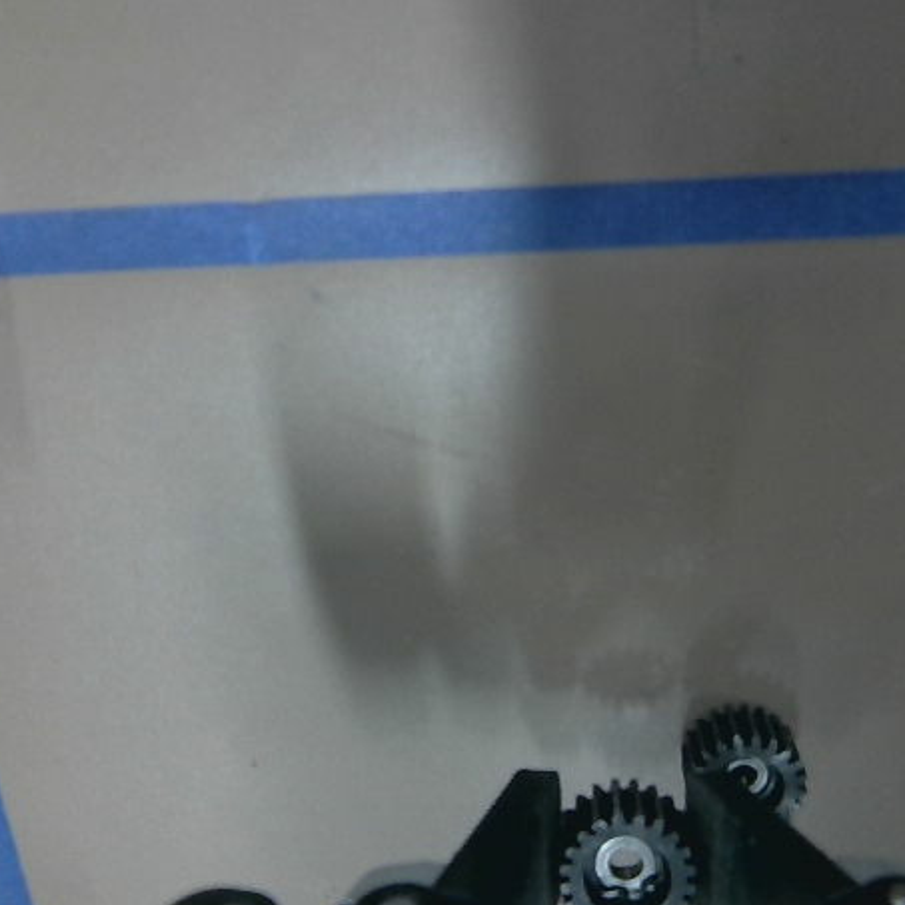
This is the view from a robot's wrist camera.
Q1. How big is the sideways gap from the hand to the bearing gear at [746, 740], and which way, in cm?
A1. Right 2.3 centimetres

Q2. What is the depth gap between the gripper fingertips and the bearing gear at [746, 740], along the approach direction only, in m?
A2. Around 0.007 metres

